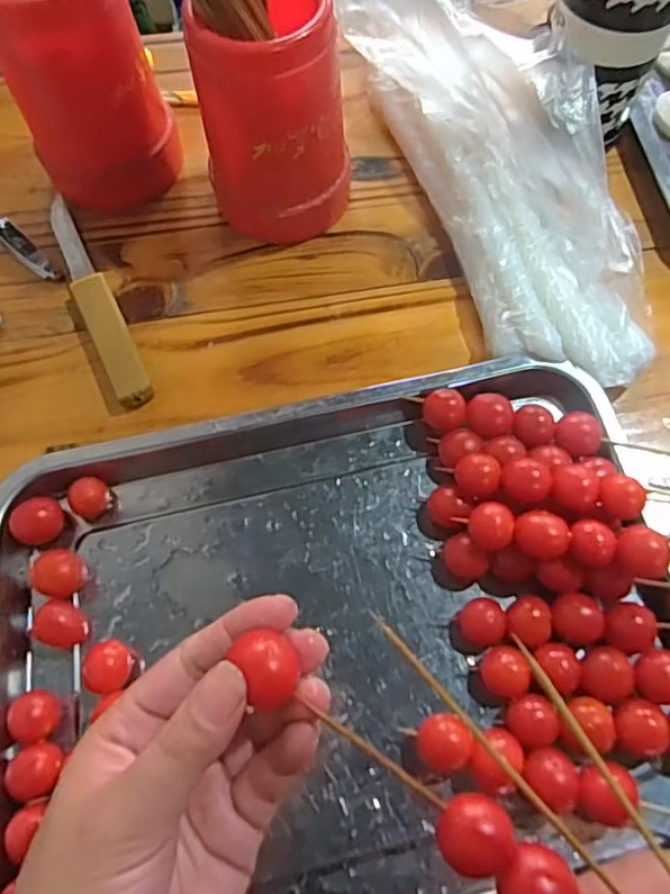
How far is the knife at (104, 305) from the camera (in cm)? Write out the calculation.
Edges: (58, 194), (136, 408)
Real span across the view ≈ 14.8 cm
Span in the image = √((136 − 58)² + (408 − 194)²) = 228 px
Focal length ≈ 670 px
Depth = focal length × real span ÷ span in the image = 670 × 14.8 ÷ 228 = 43.5 cm
